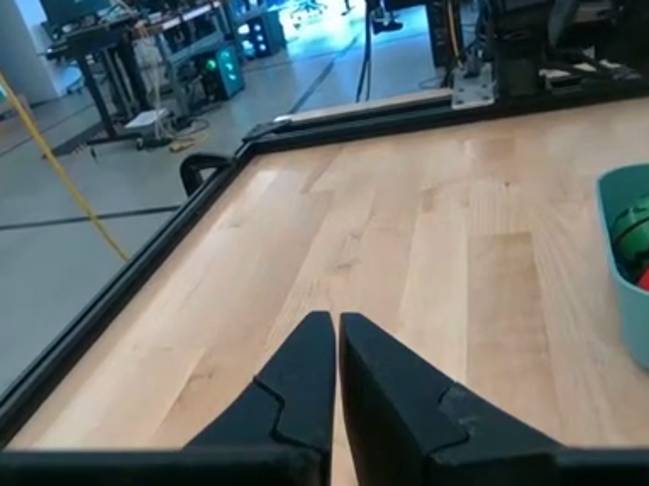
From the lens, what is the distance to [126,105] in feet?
13.616

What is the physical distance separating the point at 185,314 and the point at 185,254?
0.113 meters

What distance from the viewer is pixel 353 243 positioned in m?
0.500

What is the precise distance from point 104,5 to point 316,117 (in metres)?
3.650

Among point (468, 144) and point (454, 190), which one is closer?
point (454, 190)

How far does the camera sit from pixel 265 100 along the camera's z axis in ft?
13.055

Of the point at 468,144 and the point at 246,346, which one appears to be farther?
the point at 468,144

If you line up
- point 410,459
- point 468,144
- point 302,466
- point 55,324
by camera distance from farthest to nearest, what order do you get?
point 55,324 > point 468,144 > point 410,459 > point 302,466

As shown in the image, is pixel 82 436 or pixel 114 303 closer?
pixel 82 436

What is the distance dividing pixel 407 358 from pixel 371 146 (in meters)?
0.639

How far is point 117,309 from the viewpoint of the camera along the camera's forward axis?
48.3 centimetres

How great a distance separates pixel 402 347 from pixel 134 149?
4285mm

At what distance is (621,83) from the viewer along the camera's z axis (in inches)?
25.38

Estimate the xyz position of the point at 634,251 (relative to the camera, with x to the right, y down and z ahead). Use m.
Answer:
(0.182, 0.005, 0.333)

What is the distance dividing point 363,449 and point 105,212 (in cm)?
320.1

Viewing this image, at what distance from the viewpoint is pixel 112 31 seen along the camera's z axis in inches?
144.31

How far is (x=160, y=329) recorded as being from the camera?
0.445 m

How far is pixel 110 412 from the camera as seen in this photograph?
1.195 ft

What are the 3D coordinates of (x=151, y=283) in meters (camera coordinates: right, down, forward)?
(-0.166, 0.039, 0.517)

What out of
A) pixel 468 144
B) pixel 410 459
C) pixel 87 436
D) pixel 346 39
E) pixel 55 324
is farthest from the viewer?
pixel 346 39

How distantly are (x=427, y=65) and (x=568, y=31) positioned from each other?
11.067 ft

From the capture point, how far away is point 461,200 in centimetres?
52.1

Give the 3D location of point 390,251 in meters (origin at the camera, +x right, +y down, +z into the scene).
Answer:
(0.055, 0.007, 0.473)
